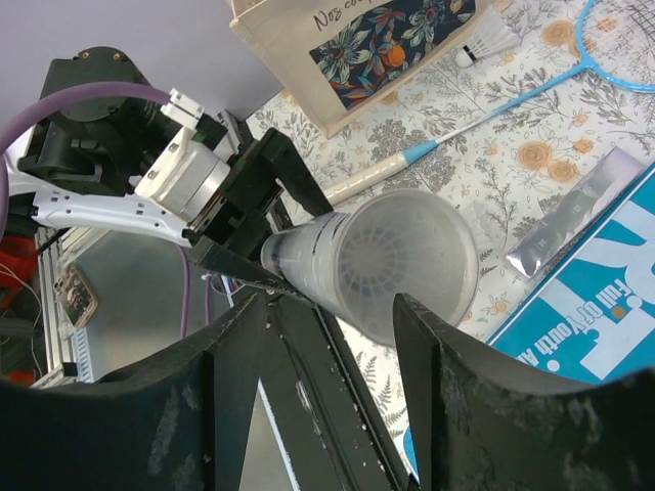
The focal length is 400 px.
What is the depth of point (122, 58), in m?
0.261
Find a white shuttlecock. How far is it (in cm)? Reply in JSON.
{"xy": [492, 38], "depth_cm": 53.7}
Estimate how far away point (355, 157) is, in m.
0.626
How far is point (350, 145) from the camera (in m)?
0.636
